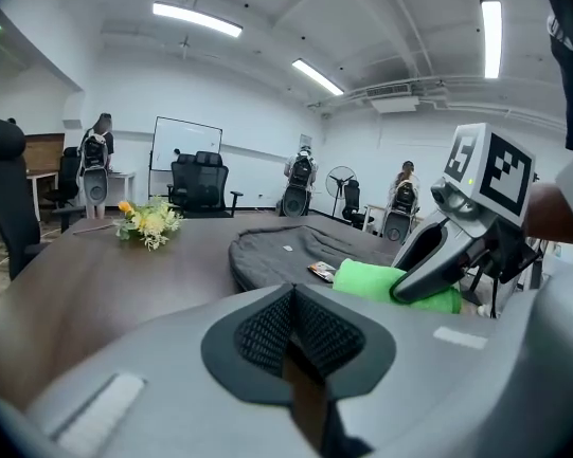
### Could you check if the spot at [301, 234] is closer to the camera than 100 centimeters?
Yes

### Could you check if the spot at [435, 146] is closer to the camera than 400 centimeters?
Yes

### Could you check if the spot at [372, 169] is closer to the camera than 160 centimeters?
No

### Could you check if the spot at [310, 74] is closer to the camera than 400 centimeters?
Yes

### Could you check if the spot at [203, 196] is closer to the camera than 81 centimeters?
No

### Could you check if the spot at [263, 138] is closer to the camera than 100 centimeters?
No

